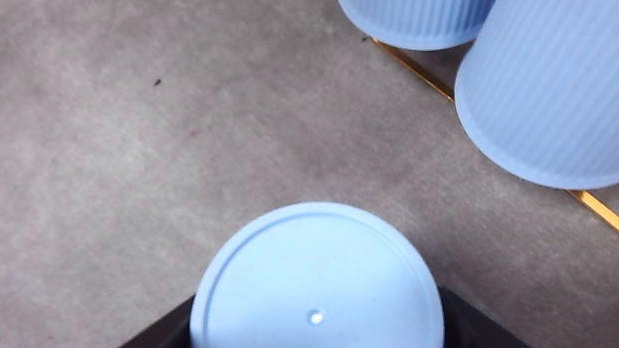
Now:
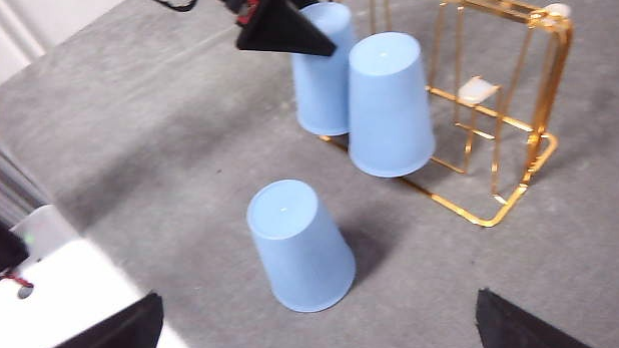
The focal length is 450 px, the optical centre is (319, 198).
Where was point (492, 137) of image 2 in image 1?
out of view
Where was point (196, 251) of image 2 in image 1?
[94, 262]
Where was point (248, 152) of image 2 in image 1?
[221, 50]
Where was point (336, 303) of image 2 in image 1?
out of view
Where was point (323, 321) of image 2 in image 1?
out of view
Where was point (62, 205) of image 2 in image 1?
out of view
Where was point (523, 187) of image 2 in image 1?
out of view
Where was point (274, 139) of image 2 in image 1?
[276, 28]
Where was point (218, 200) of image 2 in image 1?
[151, 149]
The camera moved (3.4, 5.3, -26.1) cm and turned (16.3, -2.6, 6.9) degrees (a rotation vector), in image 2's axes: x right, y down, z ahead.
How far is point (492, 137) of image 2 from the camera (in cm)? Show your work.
Same point in image 1: out of view, so can't triangulate
Depth by eye ≈ 47.6 cm
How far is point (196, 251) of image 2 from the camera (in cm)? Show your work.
Same point in image 1: (94, 262)
Lens distortion: small
With the camera's turn undone = (94, 262) rotated by (-16.3, 2.6, -6.9) degrees = (117, 427)
Shift in y = 427 − 251 = 176 px
Pixels from centre = 427 − 198 = 229 px
Depth = (focal length × move down − pixels from centre × move ahead) / shift = (450 × 5.3 − 229 × (-26.1)) / 176 = (2385 − (-5976.9)) / 176 = 8361.9 / 176 = 47.5 cm
